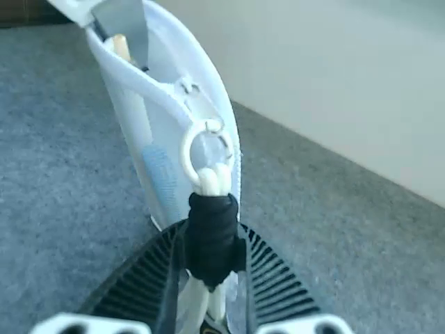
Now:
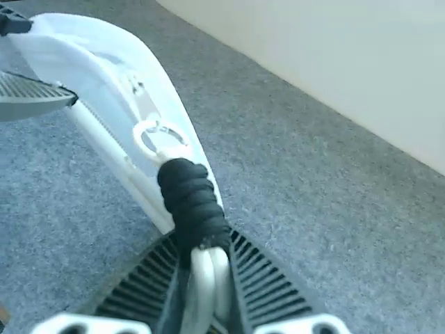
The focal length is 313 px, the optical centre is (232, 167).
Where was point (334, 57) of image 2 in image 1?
[298, 82]
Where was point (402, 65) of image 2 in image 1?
[366, 86]
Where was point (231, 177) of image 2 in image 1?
hidden
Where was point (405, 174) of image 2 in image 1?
[380, 196]
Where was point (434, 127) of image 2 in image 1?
[403, 146]
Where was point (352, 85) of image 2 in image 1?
[317, 109]
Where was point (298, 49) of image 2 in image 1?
[261, 77]
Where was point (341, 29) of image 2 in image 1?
[302, 55]
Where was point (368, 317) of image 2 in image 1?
out of view
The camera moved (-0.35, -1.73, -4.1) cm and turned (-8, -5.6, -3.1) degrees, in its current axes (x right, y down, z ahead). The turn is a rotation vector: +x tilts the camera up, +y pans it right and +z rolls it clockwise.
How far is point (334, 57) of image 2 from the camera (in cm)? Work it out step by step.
Same point in image 1: (298, 82)
Lens distortion: small
With the camera's turn undone = (298, 82) rotated by (8, 5.6, 3.1) degrees = (341, 35)
Disparity in y = 35 - 57 = -22 px
Pixels from centre = 35 - 167 = -132 px
Depth = (focal length * move down - pixels from centre * move ahead) / disparity = (313 * (-1.73) - (-132) * (-4.1)) / (-22) = (-541.49 - 541.2) / (-22) = -1082.69 / (-22) = 49.2 cm
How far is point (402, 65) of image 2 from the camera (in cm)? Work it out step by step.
Same point in image 1: (366, 86)
Lens distortion: small
With the camera's turn undone = (366, 86) rotated by (8, 5.6, 3.1) degrees = (417, 41)
Disparity in y = 41 - 65 = -24 px
Pixels from centre = 41 - 167 = -126 px
Depth = (focal length * move down - pixels from centre * move ahead) / disparity = (313 * (-1.73) - (-126) * (-4.1)) / (-24) = (-541.49 - 516.6) / (-24) = -1058.09 / (-24) = 44.1 cm
